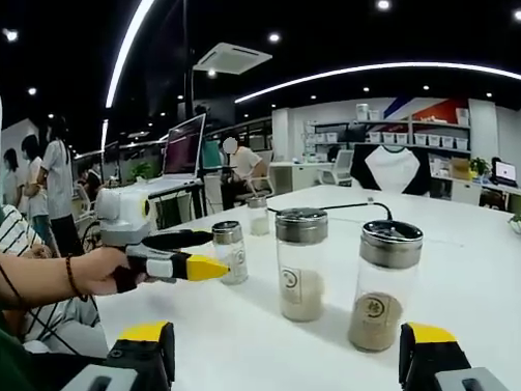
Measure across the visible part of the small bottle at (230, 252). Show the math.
Physical size ≈ 9.3 cm
Edge pixels: (225, 221), (235, 283)
Size in pixels = √((235 - 225)² + (283 - 221)²) = 63 px
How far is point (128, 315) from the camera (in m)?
0.226
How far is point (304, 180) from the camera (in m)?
3.649
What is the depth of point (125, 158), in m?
4.426
